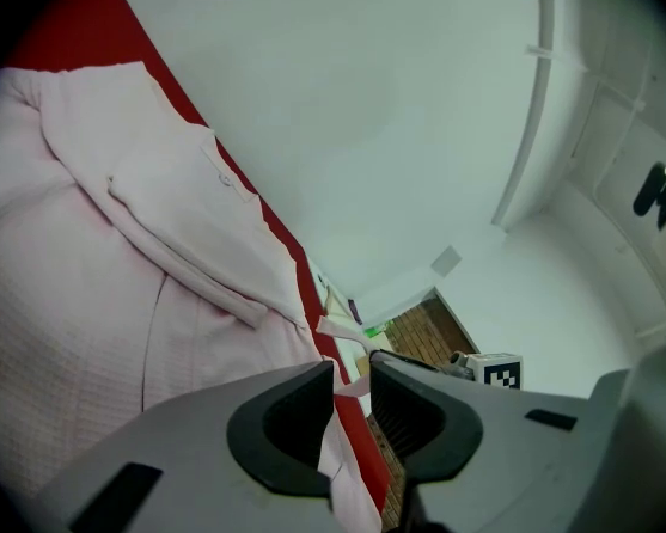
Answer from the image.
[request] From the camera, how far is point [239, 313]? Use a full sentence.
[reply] Relative to the camera, point [239, 313] sits at a depth of 0.188 m.
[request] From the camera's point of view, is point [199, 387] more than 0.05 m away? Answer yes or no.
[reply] Yes
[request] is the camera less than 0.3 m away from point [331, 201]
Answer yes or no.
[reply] No
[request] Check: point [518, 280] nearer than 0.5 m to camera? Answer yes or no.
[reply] No
